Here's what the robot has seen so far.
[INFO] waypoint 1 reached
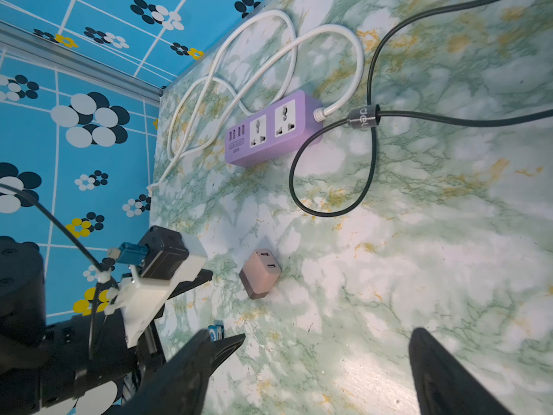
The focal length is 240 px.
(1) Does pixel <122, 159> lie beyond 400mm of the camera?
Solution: yes
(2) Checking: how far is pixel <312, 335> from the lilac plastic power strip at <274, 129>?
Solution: about 221mm
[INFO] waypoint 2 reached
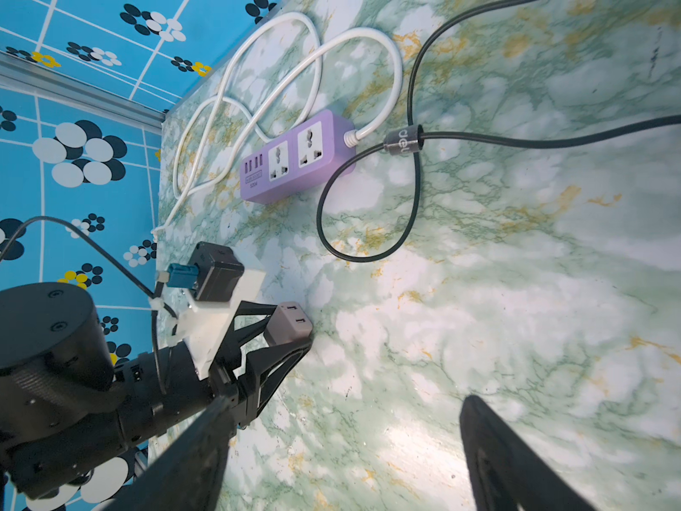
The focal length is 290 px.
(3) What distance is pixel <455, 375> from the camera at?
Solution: about 206mm
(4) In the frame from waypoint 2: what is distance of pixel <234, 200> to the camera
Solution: about 411mm
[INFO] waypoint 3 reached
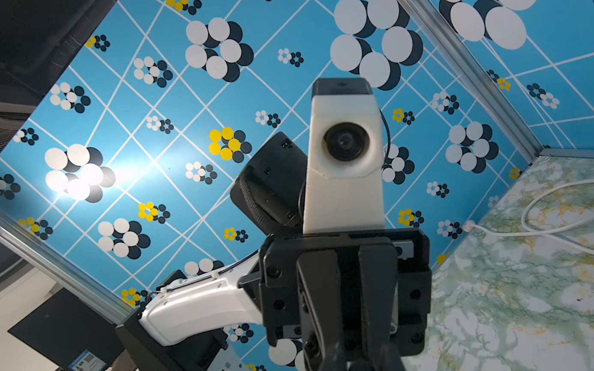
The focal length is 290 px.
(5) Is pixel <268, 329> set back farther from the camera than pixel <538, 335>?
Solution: no
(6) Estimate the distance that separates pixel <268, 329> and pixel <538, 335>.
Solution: about 430mm
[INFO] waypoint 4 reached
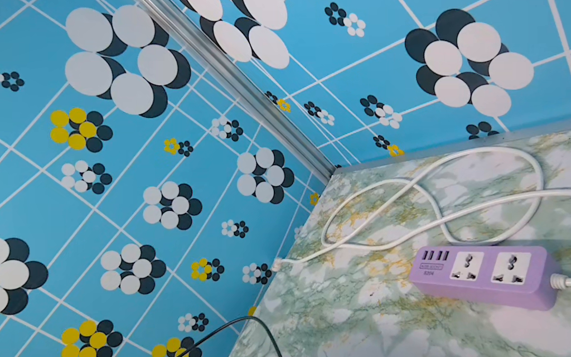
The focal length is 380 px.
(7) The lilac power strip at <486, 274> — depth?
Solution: about 371mm
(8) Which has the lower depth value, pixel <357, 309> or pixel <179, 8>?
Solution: pixel <357, 309>
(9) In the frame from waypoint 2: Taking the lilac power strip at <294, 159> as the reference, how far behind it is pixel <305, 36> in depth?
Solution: about 44mm
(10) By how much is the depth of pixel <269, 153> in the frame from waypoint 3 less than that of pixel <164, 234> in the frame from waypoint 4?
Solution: 542mm
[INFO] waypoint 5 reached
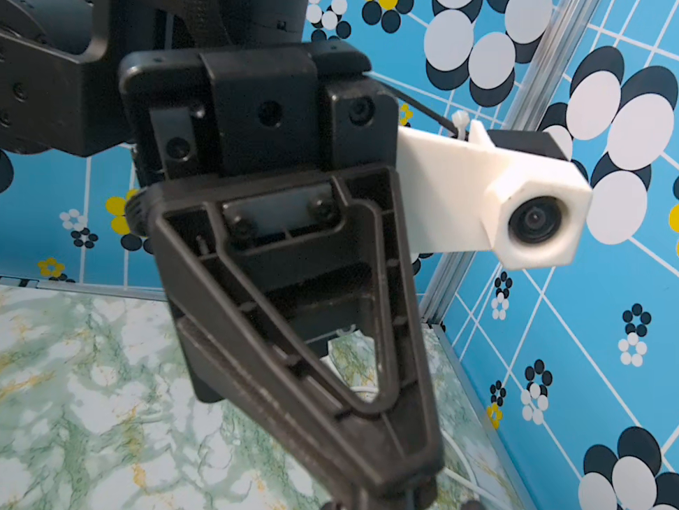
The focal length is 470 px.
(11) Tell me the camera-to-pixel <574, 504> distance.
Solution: about 569mm
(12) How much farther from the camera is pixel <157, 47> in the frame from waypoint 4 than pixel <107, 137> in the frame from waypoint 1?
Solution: 146mm
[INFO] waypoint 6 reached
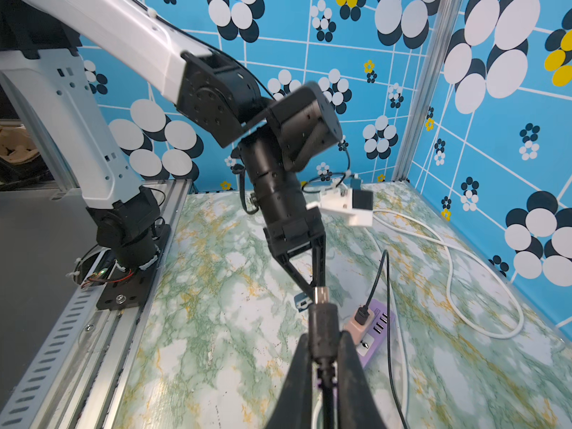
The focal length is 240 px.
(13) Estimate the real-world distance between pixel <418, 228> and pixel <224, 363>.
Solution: about 546mm
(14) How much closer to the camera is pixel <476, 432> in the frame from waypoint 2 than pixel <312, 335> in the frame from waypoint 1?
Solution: 177mm
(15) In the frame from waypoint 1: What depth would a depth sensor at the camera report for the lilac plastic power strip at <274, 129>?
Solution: about 293mm
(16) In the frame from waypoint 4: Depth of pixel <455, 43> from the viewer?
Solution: about 517mm
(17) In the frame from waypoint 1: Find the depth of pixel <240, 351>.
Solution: about 338mm
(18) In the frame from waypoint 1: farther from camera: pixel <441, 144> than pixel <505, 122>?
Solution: yes
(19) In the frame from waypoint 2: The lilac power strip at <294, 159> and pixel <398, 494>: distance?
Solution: about 288mm
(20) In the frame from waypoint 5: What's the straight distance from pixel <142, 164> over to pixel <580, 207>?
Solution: about 136mm
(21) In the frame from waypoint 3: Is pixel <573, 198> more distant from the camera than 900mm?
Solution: no
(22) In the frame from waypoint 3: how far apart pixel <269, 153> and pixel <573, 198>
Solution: about 584mm
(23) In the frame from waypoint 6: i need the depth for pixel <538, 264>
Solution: about 442mm
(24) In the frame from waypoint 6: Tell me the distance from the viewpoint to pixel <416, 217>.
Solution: about 666mm
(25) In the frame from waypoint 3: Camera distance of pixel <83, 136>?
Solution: about 811mm
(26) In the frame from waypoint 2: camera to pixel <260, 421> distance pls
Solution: about 342mm
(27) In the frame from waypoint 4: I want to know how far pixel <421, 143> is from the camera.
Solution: about 692mm
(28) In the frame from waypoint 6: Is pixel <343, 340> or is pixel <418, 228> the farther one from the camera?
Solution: pixel <418, 228>
